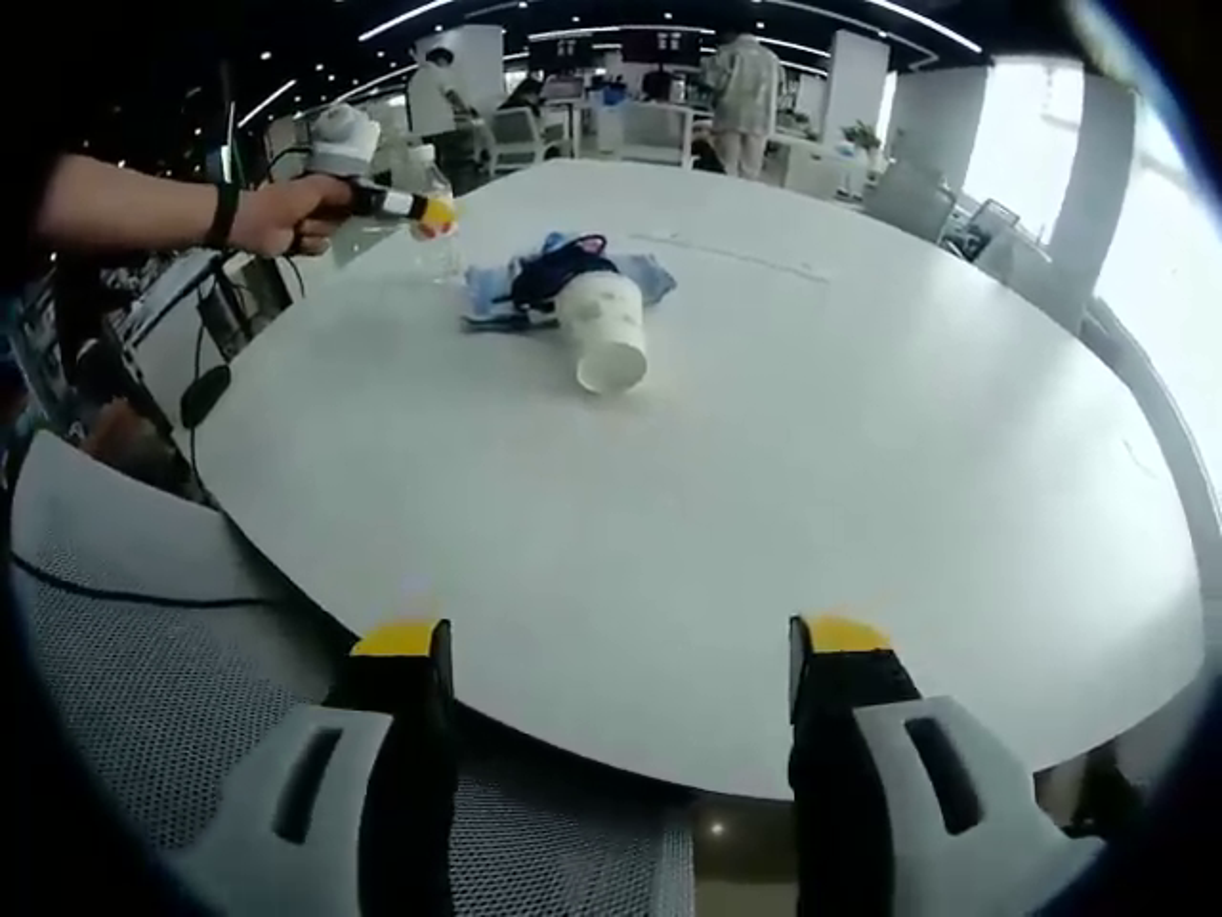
**Which direction should the bottle seen at [440, 262] be pushed, toward the camera or away from the camera, so it ends up the same distance from the lens as the white paper cup?**
toward the camera

**Suppose a depth sensor's output is colored so far things are bright and near things are dark. Which of the bottle seen at [440, 262] or the white paper cup shows up brighter?**
the bottle

